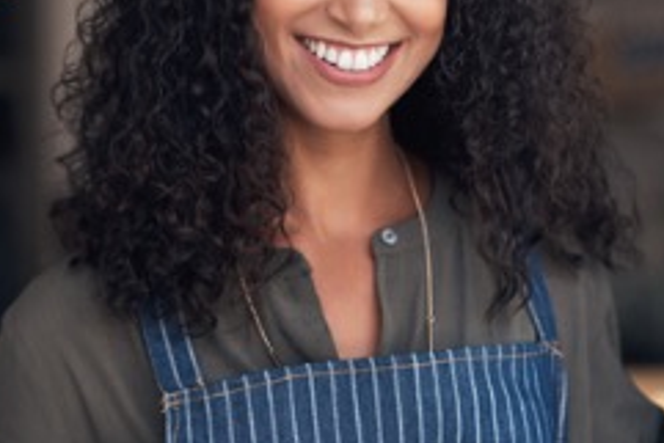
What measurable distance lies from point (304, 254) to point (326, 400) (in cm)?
16

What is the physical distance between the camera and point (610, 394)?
2.03 m

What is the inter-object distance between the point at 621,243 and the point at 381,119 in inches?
11.1

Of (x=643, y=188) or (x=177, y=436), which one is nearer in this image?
(x=177, y=436)

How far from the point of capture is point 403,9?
186 cm

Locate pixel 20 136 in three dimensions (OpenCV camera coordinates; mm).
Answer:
(-995, -272, 6904)

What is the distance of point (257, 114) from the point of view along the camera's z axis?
1.92 m

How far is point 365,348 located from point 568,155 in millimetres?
286

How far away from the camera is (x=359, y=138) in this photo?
199 centimetres

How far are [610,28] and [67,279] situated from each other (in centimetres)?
444

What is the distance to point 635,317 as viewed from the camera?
4745 mm

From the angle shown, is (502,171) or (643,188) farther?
(643,188)

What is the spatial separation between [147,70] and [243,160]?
0.43 feet

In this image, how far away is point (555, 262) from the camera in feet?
6.67

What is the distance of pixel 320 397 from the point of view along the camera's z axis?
1861 millimetres

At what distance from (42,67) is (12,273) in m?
0.68

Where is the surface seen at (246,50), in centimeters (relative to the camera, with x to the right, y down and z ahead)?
(-7, -15, 190)

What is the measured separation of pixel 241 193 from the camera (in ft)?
6.29

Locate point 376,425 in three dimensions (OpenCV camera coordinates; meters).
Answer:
(0.04, 0.17, 1.87)

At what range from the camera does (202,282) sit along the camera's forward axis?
6.21 ft
